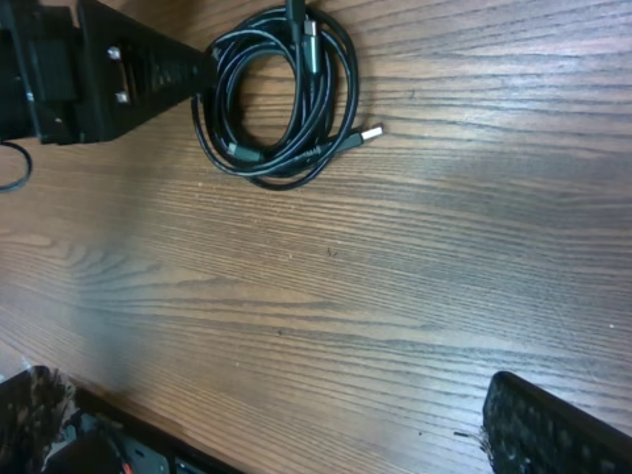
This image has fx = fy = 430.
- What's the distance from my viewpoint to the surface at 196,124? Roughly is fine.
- Close to 31 cm.
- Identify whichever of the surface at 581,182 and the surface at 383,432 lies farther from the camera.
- That would be the surface at 383,432.
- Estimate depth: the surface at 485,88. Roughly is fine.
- It's about 23 cm away.
